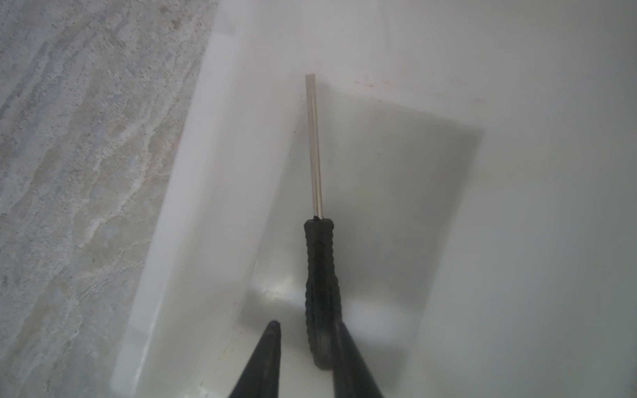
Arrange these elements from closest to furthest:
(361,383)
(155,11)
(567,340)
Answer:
(361,383)
(567,340)
(155,11)

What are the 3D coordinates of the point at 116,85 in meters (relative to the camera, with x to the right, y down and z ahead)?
(-0.139, -0.073, 0.156)

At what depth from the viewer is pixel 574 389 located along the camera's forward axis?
0.12 meters

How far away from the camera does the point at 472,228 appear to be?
131 mm

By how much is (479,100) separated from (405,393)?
16.0 cm

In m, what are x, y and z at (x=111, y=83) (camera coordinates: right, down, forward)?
(-0.143, -0.075, 0.156)

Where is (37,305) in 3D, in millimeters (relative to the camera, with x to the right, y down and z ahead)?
(-202, 72, 160)

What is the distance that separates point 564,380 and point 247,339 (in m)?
0.17

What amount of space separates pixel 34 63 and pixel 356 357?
27.3cm

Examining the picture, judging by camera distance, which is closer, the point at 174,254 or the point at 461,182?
the point at 174,254

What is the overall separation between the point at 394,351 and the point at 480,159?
0.367 feet

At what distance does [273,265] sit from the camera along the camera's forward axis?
14.2 centimetres

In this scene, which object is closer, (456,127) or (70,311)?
(456,127)

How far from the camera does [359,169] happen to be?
0.449ft

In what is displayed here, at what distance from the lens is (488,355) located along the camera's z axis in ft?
0.42

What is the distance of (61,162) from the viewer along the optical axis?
159 millimetres

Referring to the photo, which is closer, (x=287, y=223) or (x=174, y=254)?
(x=174, y=254)

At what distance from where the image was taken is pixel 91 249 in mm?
156

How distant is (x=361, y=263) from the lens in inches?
5.39

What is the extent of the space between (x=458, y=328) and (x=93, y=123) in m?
0.26

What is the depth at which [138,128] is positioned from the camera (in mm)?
154

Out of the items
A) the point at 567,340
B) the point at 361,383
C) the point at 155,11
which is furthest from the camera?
the point at 155,11

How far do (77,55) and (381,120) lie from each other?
21.4 cm
